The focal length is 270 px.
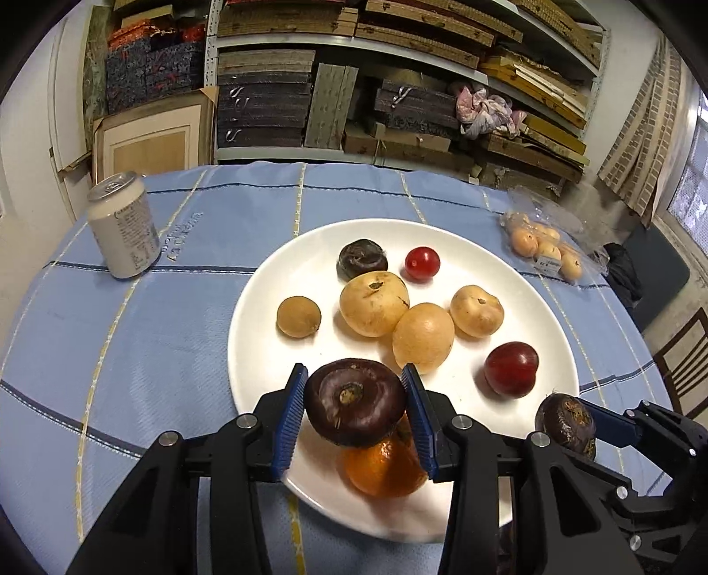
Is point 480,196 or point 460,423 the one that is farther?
point 480,196

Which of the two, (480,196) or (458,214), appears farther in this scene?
(480,196)

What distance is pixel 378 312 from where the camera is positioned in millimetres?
166

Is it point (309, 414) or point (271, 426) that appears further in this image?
point (309, 414)

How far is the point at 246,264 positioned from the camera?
0.763ft

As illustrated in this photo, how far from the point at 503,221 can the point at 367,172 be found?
23.4 centimetres

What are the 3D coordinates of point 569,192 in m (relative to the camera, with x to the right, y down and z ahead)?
(1.311, -0.665, 1.182)

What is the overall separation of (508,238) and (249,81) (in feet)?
3.594

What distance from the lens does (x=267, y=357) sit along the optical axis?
0.511 ft

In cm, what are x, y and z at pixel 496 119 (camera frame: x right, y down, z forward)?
(61.9, -80.0, 88.0)

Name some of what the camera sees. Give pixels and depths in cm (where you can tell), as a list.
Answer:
- dark water chestnut (354, 400)
- orange (383, 469): 10.3 cm
- white plate (553, 319): 19.7 cm
- white can (124, 226)

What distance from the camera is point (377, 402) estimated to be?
0.329 ft

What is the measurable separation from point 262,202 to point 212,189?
9.1 centimetres

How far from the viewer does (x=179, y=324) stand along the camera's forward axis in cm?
17.9

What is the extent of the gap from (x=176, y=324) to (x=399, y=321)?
0.547 ft

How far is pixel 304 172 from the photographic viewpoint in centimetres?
37.1

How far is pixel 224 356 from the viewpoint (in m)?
0.171

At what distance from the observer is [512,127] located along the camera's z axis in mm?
903
